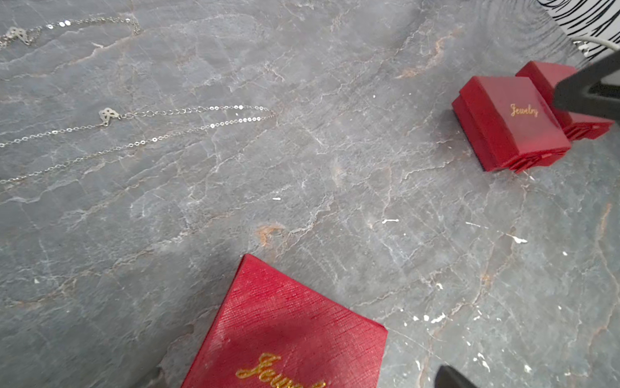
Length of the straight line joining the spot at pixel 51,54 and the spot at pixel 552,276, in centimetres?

Roughly 42.8 cm.

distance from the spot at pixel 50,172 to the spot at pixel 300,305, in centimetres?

Roughly 16.0 cm.

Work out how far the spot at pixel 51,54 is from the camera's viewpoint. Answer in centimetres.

Roughly 19.0 cm.

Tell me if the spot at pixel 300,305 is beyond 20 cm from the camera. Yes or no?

No.

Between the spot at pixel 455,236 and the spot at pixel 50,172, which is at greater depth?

The spot at pixel 455,236.

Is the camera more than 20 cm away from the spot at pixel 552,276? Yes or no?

Yes.

